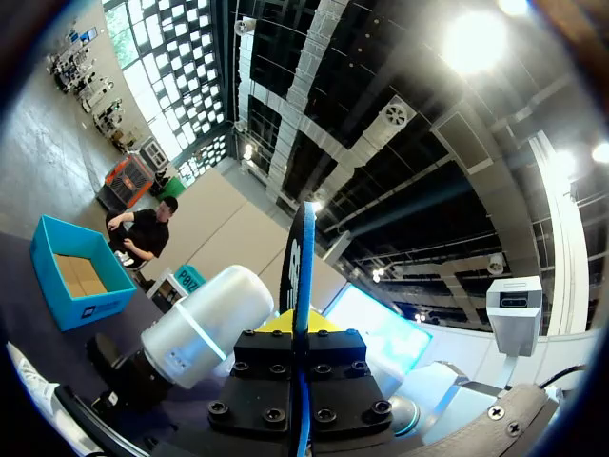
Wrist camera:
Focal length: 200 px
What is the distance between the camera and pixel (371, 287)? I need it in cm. 682.6 centimetres
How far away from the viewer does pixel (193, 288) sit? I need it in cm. 154.6 centimetres
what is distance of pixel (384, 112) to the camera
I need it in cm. 270.1 centimetres
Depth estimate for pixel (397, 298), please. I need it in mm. 6573 millimetres
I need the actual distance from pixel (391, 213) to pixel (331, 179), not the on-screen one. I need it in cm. 171.6 centimetres
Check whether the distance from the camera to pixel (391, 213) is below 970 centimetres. yes
